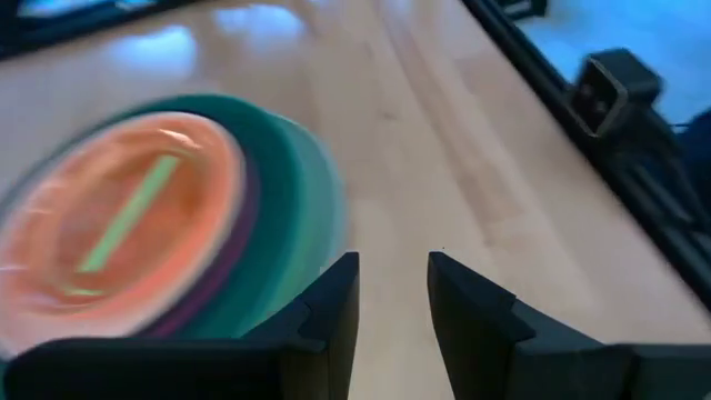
distance from camera to the surface at (136, 38) (centimetres):
49.4
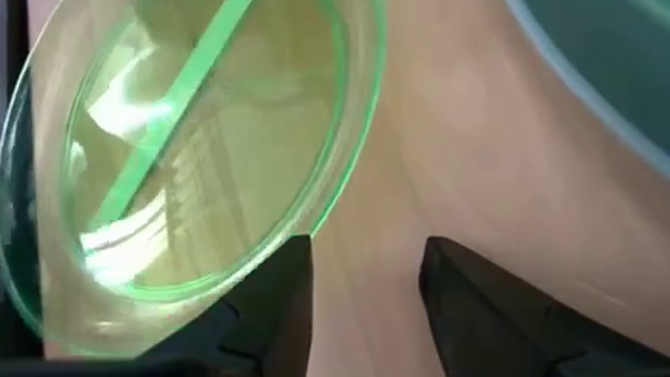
distance from camera to the surface at (54, 106) (centimetres):
20.5
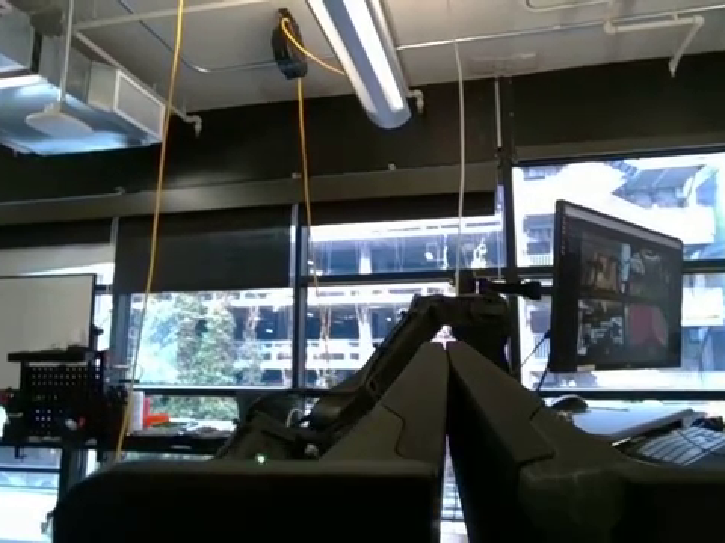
distance from camera to the surface at (9, 319) (centimetres):
354.0
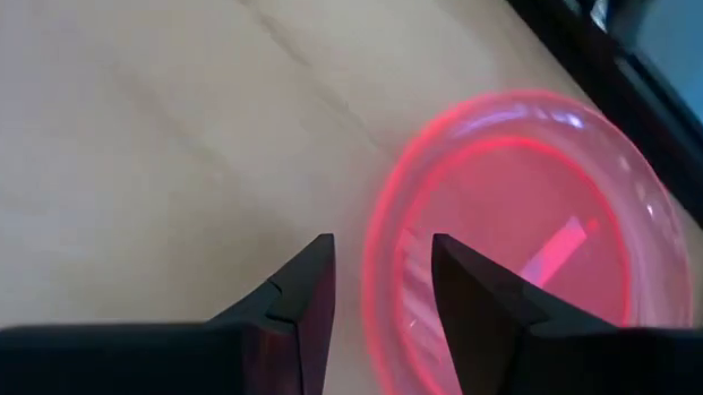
distance from camera to the surface at (512, 31) (centimetres):
17.5
